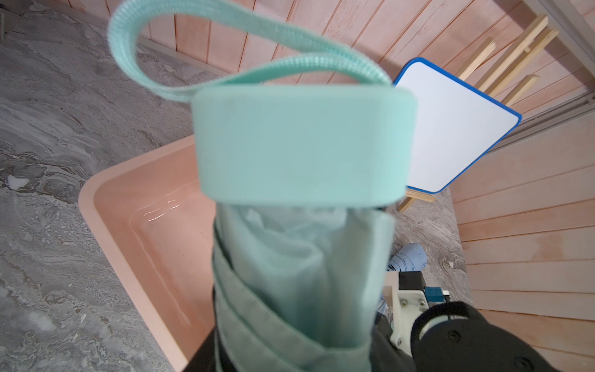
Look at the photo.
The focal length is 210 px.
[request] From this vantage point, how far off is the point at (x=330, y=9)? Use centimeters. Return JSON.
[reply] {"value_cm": 39.5}
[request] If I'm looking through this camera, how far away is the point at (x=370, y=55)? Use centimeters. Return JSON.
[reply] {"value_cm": 46.8}
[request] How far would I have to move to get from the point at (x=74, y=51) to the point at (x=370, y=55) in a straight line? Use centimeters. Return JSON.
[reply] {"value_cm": 56.0}
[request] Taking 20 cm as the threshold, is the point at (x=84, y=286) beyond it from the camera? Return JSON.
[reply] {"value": true}
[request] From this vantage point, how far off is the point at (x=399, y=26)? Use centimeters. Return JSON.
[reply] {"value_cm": 41.6}
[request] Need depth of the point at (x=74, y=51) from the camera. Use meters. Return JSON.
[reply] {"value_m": 0.366}
